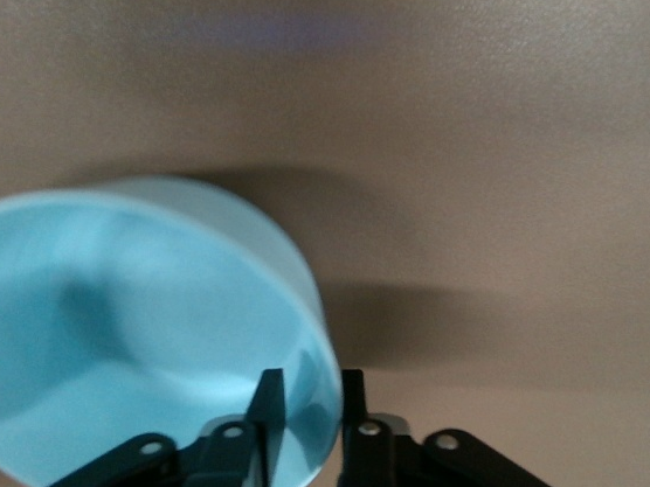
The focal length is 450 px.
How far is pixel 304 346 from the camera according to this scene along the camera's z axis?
159 millimetres

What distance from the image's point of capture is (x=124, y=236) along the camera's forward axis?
0.148 meters

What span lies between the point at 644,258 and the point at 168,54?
155mm

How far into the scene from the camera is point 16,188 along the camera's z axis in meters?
0.148

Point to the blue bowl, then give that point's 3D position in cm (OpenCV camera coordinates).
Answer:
(130, 335), at (-6.9, 3.3, 16.3)

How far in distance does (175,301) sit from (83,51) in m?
0.081

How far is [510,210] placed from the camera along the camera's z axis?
135 mm

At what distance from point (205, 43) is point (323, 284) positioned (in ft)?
0.267

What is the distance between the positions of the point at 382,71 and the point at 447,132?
0.082ft

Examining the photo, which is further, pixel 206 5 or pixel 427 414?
pixel 427 414

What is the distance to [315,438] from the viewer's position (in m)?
0.136

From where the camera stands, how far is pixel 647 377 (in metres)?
0.159

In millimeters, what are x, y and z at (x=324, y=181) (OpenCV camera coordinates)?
(0, -19, 137)

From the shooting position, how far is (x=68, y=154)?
0.140 metres

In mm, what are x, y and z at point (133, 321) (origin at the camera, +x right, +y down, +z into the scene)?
(-67, 27, 161)

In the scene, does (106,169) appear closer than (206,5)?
No

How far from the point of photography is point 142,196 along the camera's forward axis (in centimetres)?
12.0
